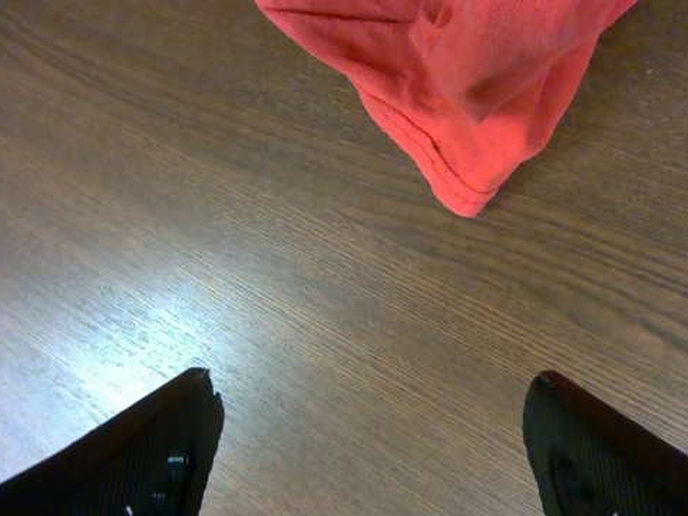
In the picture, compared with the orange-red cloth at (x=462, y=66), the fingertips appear lower.
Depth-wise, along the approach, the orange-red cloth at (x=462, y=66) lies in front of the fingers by 11 centimetres.
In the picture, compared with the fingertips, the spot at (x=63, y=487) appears lower.
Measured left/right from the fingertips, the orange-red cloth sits 3 centimetres right.
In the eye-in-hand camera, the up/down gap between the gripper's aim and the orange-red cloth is 6 centimetres up.
